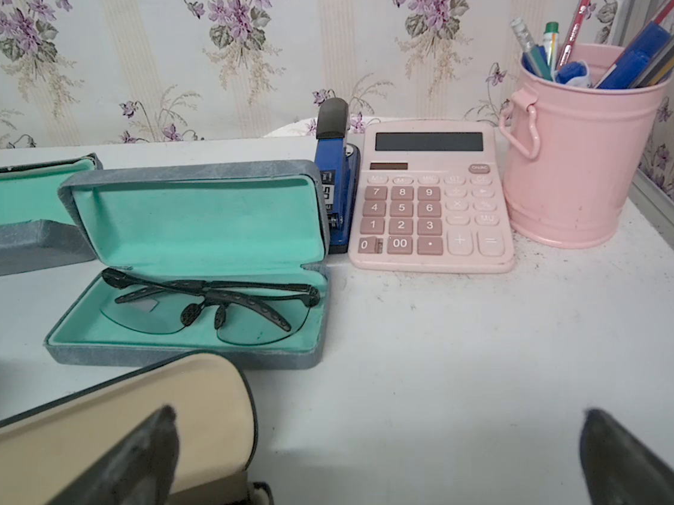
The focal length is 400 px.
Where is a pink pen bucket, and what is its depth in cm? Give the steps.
Position in the image: (574, 157)
Edges: (534, 241), (589, 89)
Apparent span = √((589 − 534)² + (241 − 89)²) = 162 px
Actual span ≈ 11.8 cm
Depth = focal length × actual span / apparent span = 400 × 11.8 / 162 = 29.1 cm
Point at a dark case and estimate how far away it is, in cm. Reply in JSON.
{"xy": [30, 465], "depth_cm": 17.2}
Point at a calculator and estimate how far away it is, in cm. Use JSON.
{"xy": [431, 198], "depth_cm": 34.2}
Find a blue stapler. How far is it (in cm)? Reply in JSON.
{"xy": [335, 180], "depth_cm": 33.3}
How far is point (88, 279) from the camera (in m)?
0.305
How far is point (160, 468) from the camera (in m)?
0.087
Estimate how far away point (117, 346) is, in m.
0.238
